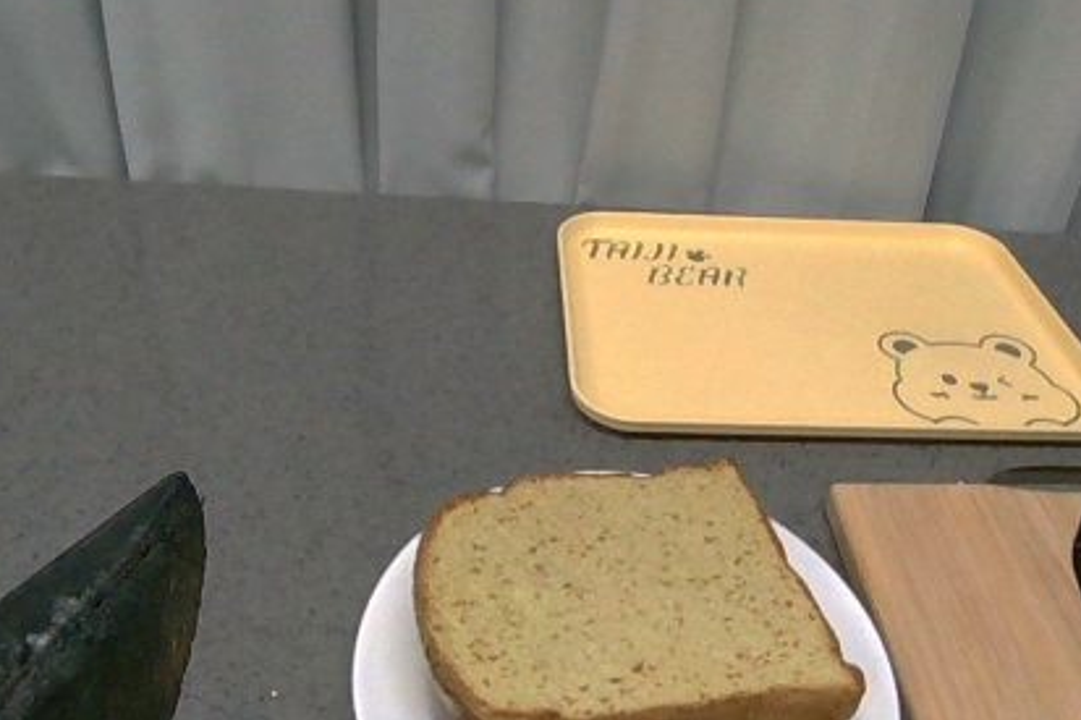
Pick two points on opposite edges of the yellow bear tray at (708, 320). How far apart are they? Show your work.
True size: about 31.3 cm
Edge pixels: (567, 320), (1072, 333)
Size in the image = sqrt((1072 - 567)^2 + (333 - 320)^2) = 505 px
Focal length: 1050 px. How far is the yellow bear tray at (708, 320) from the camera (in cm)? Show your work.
Distance from the camera = focal length * true size / size in the image = 1050 * 31.3 / 505 = 65.1 cm
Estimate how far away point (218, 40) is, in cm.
70.1
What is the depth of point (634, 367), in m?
0.591
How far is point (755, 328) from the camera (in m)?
0.636
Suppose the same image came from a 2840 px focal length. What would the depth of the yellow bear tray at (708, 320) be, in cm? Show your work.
Distance from the camera = focal length * true size / size in the image = 2840 * 31.3 / 505 = 176.0 cm
